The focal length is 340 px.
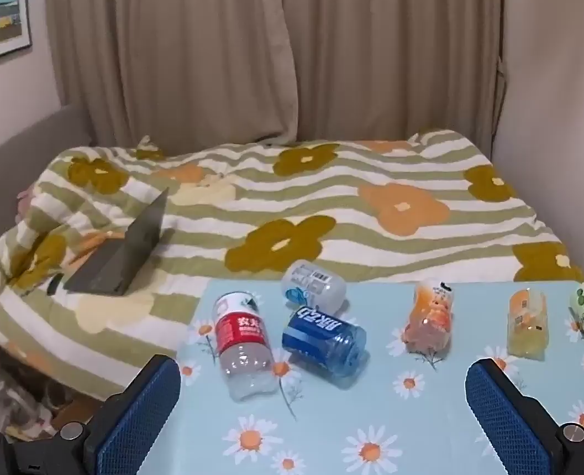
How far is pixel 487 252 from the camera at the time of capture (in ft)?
2.291

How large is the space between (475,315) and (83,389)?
0.966 meters

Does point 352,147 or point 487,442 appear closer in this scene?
point 487,442

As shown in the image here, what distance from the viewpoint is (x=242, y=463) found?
12.17 inches

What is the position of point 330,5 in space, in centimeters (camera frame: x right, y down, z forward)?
(14.3, -103.8, 125.8)

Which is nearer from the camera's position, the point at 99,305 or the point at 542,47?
the point at 99,305

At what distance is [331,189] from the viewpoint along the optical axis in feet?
3.566

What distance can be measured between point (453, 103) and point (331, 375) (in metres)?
1.578

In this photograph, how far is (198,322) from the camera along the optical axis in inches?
19.14

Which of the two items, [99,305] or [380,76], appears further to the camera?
[380,76]

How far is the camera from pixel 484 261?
2.197ft

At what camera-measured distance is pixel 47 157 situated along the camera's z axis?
4.168 feet

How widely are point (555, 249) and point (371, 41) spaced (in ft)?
3.893

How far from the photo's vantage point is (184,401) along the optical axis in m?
0.379

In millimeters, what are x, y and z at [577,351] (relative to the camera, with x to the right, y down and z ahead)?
(420, 162, 350)

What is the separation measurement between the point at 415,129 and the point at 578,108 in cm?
90.7

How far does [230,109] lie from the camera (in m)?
1.523
